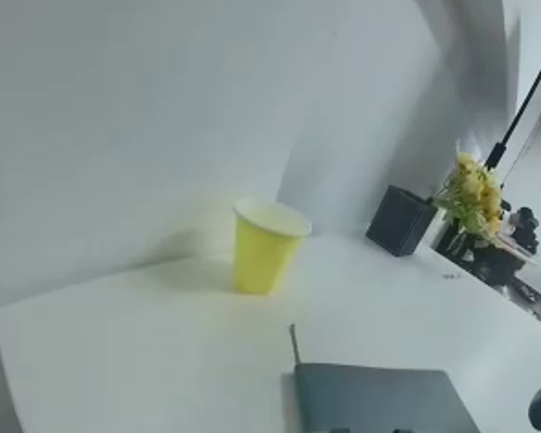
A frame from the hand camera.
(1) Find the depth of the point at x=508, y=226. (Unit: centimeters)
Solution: about 251.0 cm
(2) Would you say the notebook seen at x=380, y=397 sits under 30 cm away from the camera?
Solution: yes
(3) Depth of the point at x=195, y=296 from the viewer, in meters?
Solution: about 0.251 m
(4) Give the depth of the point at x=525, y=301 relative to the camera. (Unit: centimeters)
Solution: about 269.0 cm
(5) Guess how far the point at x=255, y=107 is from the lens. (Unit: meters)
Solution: about 0.286 m
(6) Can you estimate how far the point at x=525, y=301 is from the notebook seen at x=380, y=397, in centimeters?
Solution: about 439.7 cm
